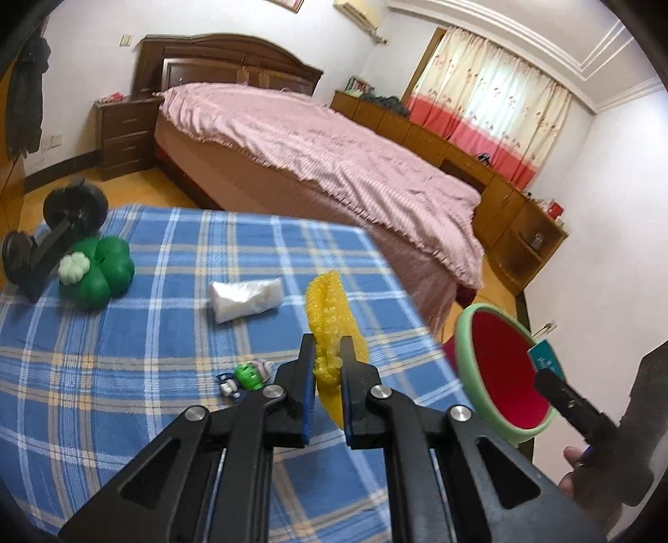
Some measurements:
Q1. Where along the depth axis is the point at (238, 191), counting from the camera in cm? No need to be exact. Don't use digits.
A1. Ninety-seven centimetres

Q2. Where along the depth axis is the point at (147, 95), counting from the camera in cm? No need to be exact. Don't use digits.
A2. One hundred four centimetres

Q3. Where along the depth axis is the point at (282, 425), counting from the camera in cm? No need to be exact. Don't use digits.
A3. Seven centimetres

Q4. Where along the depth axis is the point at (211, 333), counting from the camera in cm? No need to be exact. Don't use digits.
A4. Twenty-one centimetres

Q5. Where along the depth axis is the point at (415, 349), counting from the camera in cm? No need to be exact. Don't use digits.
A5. Twenty-nine centimetres

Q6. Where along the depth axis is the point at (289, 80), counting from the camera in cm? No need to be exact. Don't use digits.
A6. Two hundred four centimetres

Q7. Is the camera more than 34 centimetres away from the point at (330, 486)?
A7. Nope

